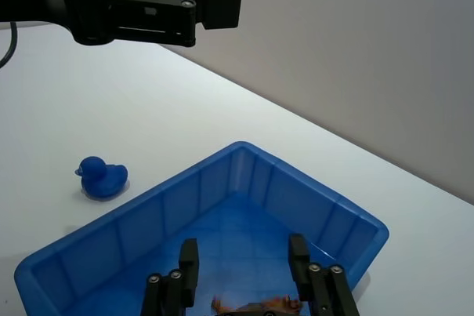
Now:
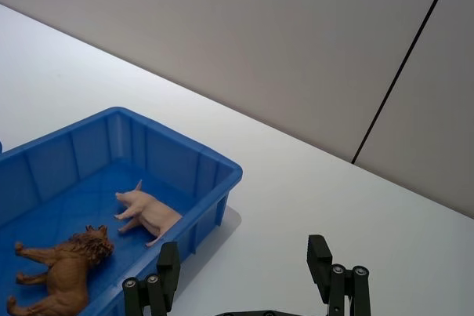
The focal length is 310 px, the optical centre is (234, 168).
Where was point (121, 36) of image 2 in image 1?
[226, 54]
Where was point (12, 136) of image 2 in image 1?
[132, 158]
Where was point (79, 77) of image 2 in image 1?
[187, 96]
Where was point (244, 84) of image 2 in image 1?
[361, 112]
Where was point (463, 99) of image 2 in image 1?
out of view
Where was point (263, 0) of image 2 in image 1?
[401, 24]
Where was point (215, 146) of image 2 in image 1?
[330, 182]
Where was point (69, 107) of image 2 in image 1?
[180, 128]
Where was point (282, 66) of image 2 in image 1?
[413, 97]
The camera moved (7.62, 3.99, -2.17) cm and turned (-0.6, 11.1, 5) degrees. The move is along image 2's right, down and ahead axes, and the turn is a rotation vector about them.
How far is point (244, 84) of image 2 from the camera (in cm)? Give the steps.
Match in image 1: (361, 112)
Lens distortion: small
Corrected for the turn = (361, 112) rotated by (0.6, -11.1, -5) degrees = (290, 104)
Shift in x = 290 - 244 = 46 px
Pixels from centre = 290 - 234 = 56 px
Depth = (focal length × move right - pixels from centre × move ahead) / shift = (310 × 7.62 - 56 × (-2.17)) / 46 = (2362.2 - (-121.52)) / 46 = 2483.72 / 46 = 54.0 cm
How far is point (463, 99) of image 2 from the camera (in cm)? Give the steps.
Match in image 1: out of view, so can't triangulate
Depth by eye ≈ 37.6 cm
